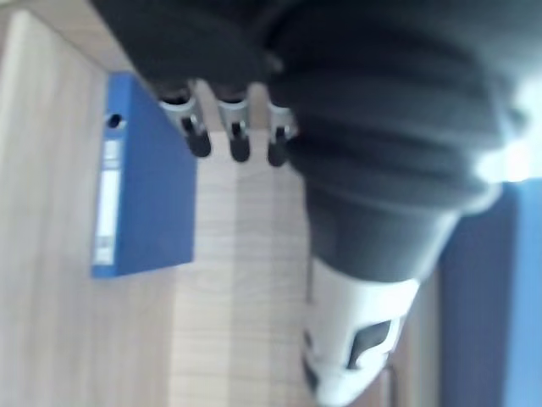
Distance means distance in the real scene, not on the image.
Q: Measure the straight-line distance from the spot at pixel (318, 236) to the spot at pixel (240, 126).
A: Around 121 mm, point to point.
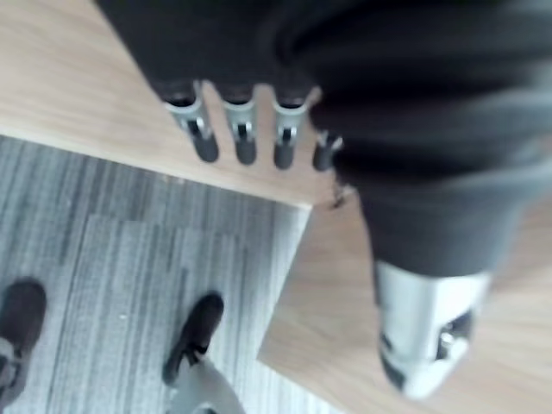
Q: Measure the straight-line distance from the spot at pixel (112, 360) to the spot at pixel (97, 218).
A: Around 271 mm, point to point.
